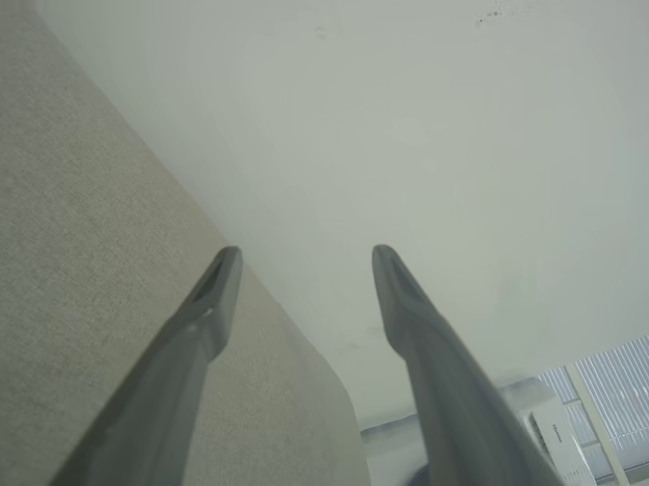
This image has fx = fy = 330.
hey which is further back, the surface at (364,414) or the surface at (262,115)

the surface at (364,414)

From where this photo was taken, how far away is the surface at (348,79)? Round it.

54 cm

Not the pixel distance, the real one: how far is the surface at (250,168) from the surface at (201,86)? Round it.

16 cm

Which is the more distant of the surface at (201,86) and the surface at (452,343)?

the surface at (201,86)

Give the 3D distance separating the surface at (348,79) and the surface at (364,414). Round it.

111 cm

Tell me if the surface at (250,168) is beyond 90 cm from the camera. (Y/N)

N

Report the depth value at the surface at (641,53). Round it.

58 cm

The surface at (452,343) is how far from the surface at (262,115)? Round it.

56 cm

